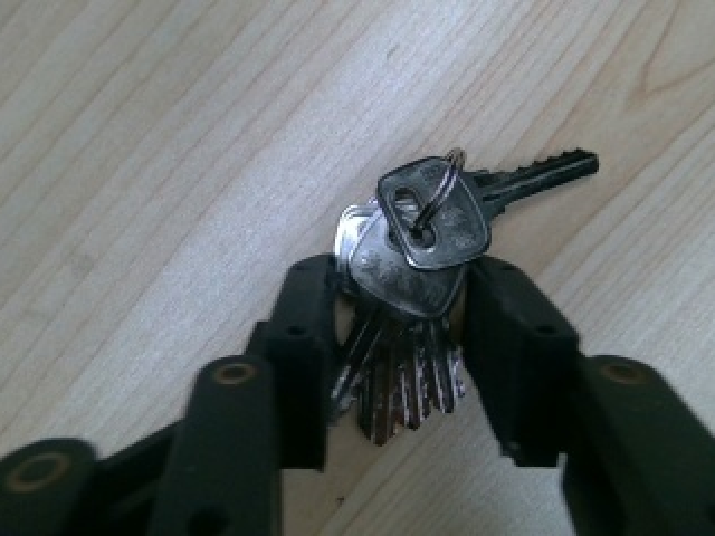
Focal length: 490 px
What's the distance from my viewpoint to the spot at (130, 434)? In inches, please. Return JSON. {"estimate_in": 4.4}
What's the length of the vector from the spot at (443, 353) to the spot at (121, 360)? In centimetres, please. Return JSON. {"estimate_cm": 7.3}
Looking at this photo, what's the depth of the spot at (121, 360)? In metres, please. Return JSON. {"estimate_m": 0.110}
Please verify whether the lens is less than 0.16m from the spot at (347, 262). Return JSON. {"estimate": true}
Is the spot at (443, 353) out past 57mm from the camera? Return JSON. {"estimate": true}
